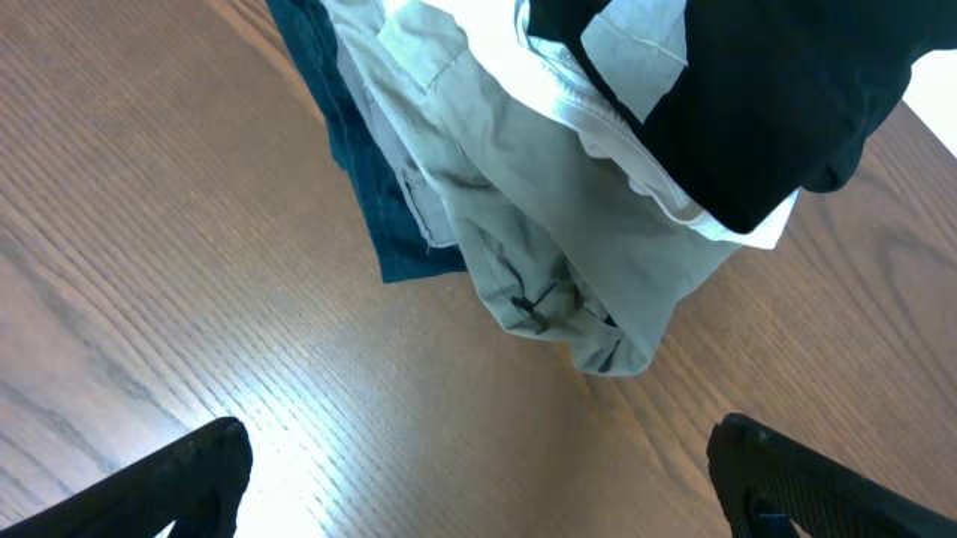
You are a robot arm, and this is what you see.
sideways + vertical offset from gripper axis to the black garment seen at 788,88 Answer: right: 138 millimetres, up: 50 millimetres
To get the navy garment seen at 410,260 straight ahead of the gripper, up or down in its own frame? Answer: down
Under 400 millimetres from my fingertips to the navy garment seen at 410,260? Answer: yep
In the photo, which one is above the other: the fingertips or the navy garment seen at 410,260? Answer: the navy garment seen at 410,260
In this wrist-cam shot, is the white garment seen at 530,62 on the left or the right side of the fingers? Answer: right
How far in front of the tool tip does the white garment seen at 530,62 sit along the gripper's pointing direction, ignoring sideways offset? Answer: around 180 millimetres
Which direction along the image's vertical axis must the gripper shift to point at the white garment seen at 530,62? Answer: up
